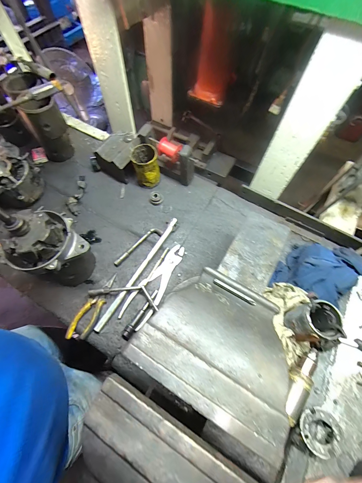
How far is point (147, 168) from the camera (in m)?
0.62
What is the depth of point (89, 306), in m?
0.52
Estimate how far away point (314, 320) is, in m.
0.42
